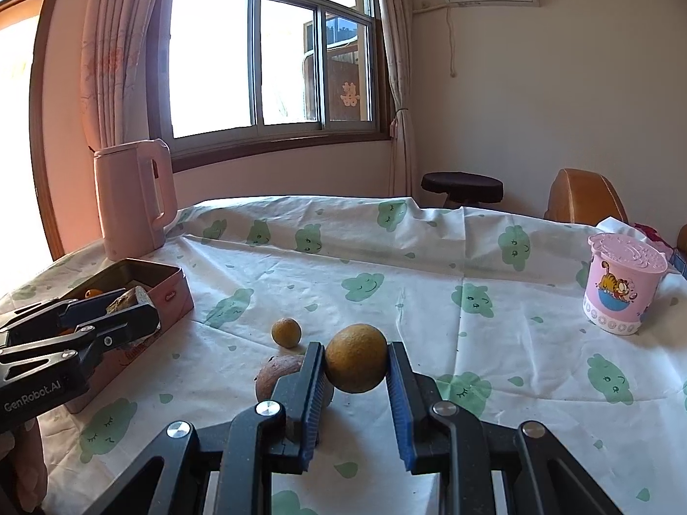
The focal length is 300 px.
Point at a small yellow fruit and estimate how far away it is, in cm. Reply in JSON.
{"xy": [286, 331], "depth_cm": 24.5}
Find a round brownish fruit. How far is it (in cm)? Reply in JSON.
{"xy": [356, 358], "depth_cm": 10.7}
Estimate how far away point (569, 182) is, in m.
1.017
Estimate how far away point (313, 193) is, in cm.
179.3
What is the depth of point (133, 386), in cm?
19.5
